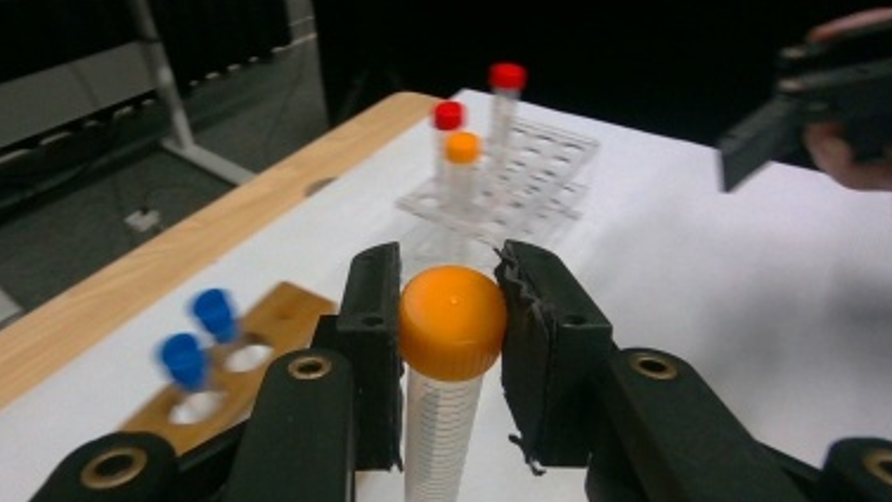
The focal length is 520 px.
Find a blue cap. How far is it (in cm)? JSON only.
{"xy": [216, 311], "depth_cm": 19.9}
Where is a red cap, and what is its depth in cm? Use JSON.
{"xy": [507, 74], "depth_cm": 35.9}
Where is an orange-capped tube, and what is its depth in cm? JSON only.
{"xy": [453, 309], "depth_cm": 8.6}
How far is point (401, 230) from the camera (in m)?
0.43
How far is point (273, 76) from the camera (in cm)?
236.9
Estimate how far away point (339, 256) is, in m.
0.41
